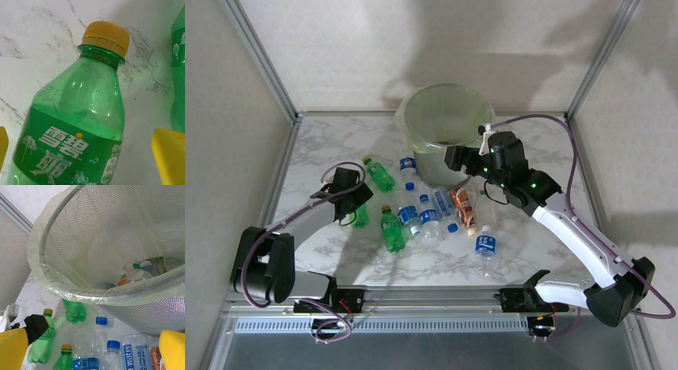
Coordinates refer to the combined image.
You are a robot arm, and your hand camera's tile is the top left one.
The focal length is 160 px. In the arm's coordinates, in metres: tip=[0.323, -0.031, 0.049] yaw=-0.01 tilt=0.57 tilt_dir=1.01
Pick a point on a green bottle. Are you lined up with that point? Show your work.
Green bottle: pixel (78, 123)
Spot straight below the gripper: (79, 135)
Error right in the picture ≈ -0.006 m
Error up in the picture ≈ 0.012 m
Picture right, in the arm's axes = (cos(yaw), sin(yaw)) = (cos(-0.01), sin(-0.01)) = (1.000, -0.010)
Picture up, in the arm's axes = (-sin(yaw), cos(yaw)) = (0.010, 1.000)
Move = error right * picture right + error up * picture up = -0.006 * (1.000, -0.010) + 0.012 * (0.010, 1.000) = (-0.006, 0.012) m
New position = tip + move = (0.323, -0.031) + (-0.006, 0.012) = (0.317, -0.019) m
Length of the move = sqrt((-0.006)^2 + 0.012^2) = 0.013 m
Lined up (within 0.02 m)? 0.013 < 0.02, so yes
